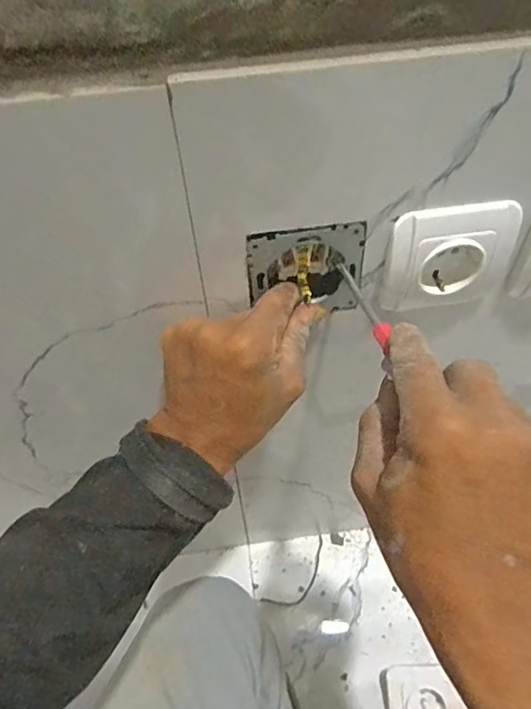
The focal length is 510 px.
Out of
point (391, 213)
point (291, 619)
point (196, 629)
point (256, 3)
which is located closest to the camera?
point (256, 3)

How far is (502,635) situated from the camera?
0.19 m

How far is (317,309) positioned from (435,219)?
9.1 cm

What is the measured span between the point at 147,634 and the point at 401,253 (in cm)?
44.1

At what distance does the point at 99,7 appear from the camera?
21.9cm

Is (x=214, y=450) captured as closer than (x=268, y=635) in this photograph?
Yes

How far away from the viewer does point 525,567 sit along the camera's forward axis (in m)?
0.20

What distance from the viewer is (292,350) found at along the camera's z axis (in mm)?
331

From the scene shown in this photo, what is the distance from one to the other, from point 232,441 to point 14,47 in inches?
8.90

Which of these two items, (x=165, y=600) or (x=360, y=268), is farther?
(x=165, y=600)

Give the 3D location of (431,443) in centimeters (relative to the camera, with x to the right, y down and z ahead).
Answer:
(6.6, 3.5, 20.2)

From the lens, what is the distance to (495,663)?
189 mm

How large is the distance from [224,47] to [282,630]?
0.61 metres

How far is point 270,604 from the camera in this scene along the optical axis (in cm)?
63.6

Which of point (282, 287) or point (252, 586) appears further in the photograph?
point (252, 586)

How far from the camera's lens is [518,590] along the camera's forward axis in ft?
0.64

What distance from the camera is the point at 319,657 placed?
598 millimetres

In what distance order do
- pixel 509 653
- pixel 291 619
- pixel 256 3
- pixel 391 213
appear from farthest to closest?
1. pixel 291 619
2. pixel 391 213
3. pixel 256 3
4. pixel 509 653

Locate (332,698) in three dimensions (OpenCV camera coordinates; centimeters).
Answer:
(7.8, 39.7, 57.7)

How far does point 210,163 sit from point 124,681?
1.622 feet

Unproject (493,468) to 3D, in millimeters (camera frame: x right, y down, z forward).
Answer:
(87, 44, 196)

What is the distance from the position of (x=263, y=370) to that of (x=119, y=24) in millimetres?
180

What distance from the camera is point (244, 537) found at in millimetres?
690
